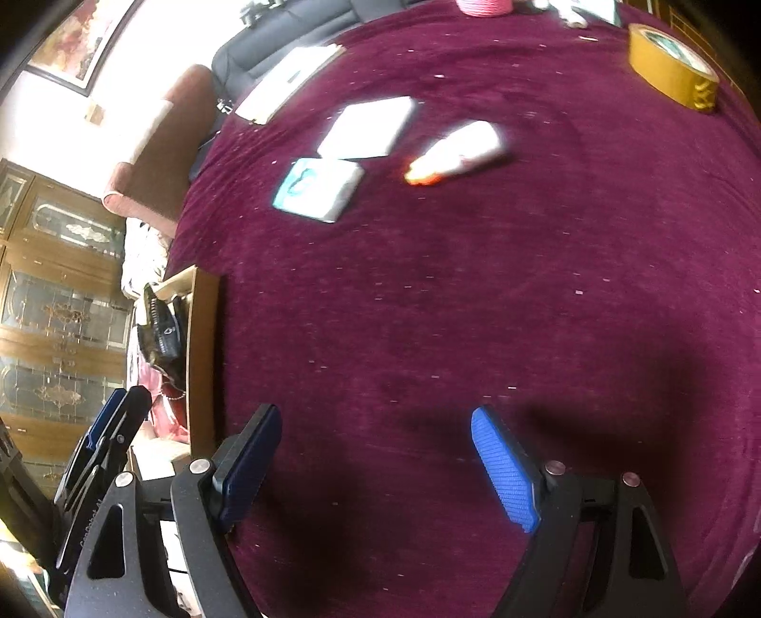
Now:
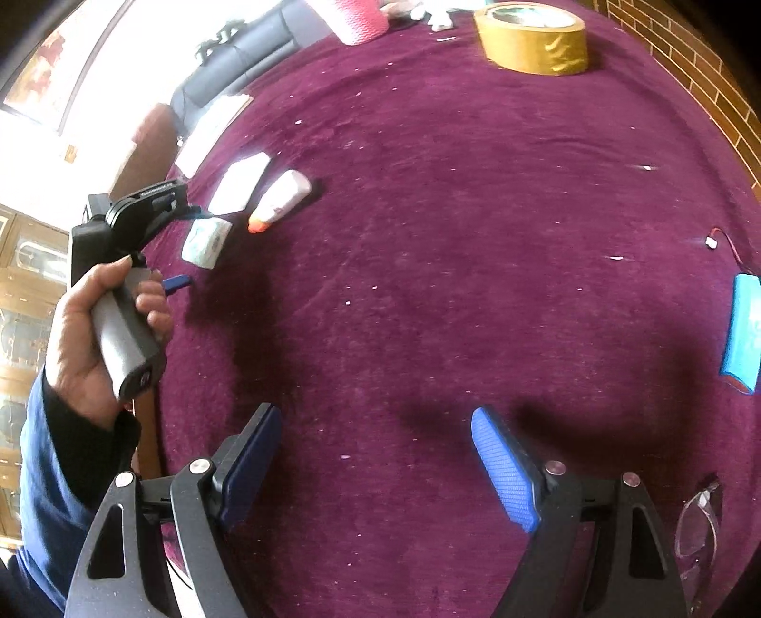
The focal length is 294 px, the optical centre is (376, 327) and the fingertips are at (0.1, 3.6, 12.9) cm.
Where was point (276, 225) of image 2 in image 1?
[453, 180]
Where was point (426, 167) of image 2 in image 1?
[628, 167]
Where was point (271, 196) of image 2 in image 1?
[454, 144]
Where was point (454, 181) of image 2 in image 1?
[657, 190]
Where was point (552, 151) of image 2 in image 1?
[713, 186]
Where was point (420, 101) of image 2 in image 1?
[591, 93]
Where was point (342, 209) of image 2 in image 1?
[547, 184]
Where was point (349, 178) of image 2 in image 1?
[545, 152]
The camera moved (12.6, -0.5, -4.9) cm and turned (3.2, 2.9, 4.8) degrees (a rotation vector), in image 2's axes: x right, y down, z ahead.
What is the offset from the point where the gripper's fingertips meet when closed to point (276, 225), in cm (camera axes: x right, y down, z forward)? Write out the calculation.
Same point in image 1: (453, 180)
Lens distortion: too large to triangulate
Depth ≈ 24.7 cm
Right of the camera ≈ -9.1 cm
Down from the camera ≈ -9.4 cm
Offset = (right, down, depth) - fingertips = (-9.1, -9.4, 24.7) - (0.1, 3.6, 12.9) = (-9.2, -13.0, 11.8) cm
If I closed now, would that point be between the fingertips? no
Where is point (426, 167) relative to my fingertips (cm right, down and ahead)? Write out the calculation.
Same point in image 1: (628, 167)
Lens distortion: too large to triangulate
Depth ≈ 18.8 cm
Right of the camera ≈ 3.7 cm
Down from the camera ≈ -11.7 cm
Offset = (right, down, depth) - fingertips = (3.7, -11.7, 18.8) - (0.1, 3.6, 12.9) = (3.6, -15.3, 5.9) cm
If I closed now, would that point be between the fingertips? no
